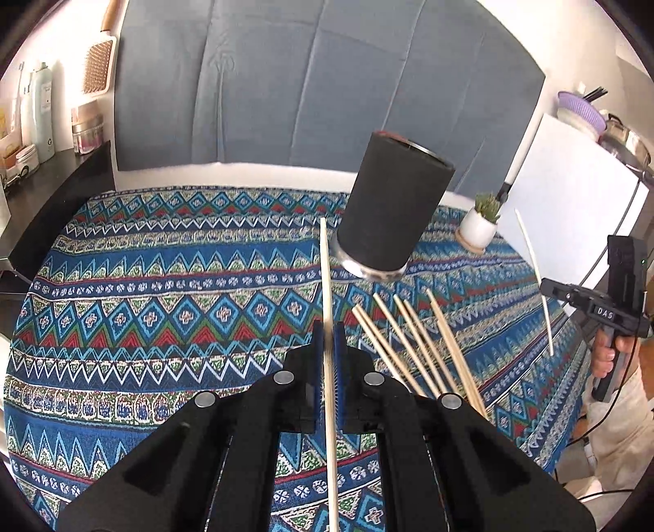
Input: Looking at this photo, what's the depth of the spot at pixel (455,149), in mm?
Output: 599mm.
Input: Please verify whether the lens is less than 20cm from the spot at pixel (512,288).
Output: no
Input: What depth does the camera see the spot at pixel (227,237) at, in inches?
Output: 12.1in or so.
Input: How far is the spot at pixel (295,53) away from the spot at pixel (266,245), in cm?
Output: Around 36.9cm, point to point.
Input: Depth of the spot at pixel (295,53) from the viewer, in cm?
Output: Roughly 34.1cm.
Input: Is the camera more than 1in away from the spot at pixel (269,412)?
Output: yes
